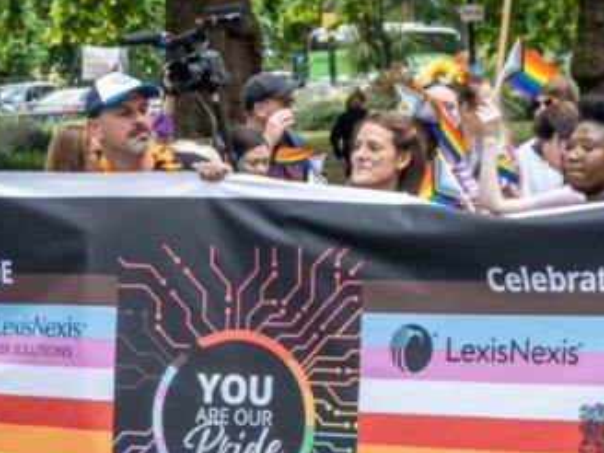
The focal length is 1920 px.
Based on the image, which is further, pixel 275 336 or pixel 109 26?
pixel 109 26

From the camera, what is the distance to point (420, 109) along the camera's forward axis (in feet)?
23.8

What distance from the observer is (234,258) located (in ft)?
19.0

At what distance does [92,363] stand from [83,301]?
0.20 m

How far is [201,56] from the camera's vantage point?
794 cm

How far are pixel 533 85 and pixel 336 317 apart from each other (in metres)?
3.22

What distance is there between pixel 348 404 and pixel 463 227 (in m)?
0.62

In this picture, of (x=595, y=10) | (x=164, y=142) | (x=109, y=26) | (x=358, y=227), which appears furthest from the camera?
(x=109, y=26)

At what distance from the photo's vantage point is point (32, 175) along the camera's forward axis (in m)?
6.20

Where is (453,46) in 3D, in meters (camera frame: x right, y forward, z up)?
(5.99, 75.55, 7.07)

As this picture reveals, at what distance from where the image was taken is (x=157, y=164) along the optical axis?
23.2 ft

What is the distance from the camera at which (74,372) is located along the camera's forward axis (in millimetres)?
6031

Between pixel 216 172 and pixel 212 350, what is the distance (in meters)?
0.54

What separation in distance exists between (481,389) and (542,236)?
0.47m

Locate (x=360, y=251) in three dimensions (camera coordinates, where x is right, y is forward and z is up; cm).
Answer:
(17, 564, -7)

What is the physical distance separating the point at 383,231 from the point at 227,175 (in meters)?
0.57

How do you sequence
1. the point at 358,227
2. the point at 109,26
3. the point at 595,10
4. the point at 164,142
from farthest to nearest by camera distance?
the point at 109,26
the point at 595,10
the point at 164,142
the point at 358,227

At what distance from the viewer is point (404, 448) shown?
5.55 metres

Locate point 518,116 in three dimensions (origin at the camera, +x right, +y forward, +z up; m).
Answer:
(5.24, 46.41, 2.65)

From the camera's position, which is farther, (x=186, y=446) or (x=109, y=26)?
(x=109, y=26)

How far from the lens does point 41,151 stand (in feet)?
102

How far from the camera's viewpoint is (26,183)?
6.26 m
